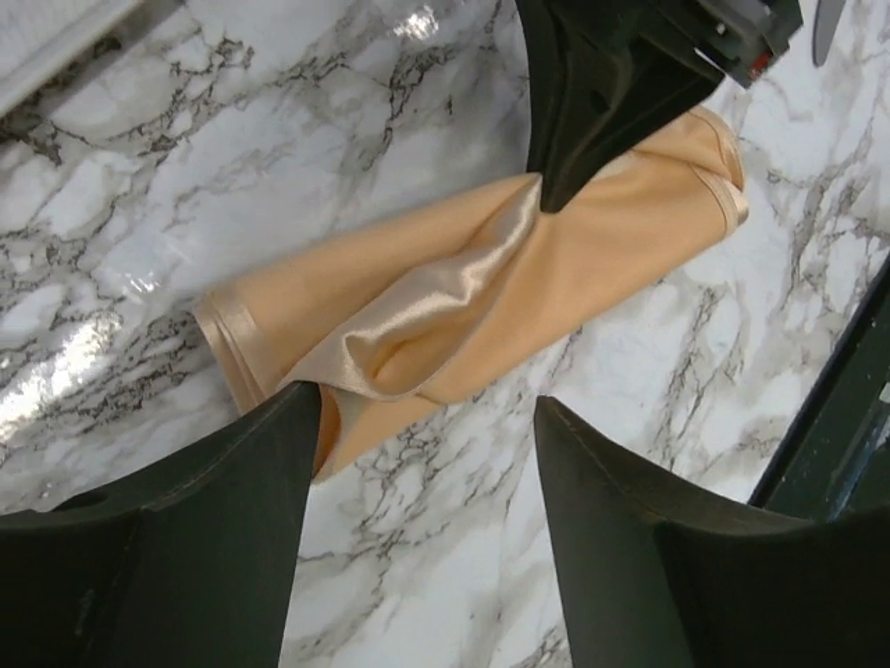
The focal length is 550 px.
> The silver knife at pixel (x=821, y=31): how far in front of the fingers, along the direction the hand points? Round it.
28cm.
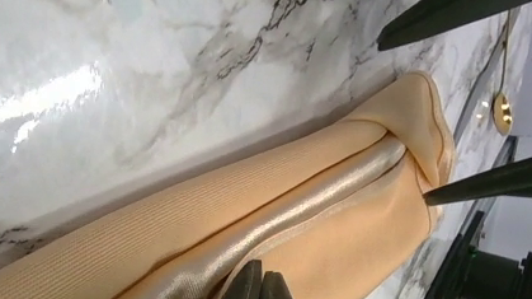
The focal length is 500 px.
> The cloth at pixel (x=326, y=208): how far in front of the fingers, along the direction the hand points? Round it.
3cm.
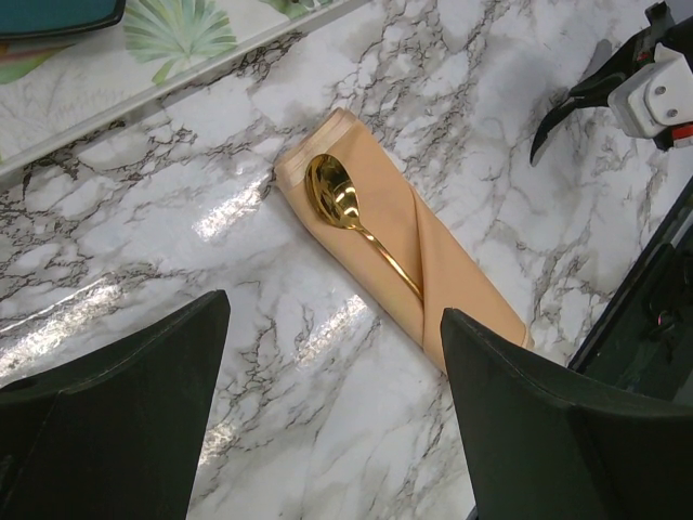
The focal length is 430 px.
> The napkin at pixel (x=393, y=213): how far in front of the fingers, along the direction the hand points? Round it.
15cm.
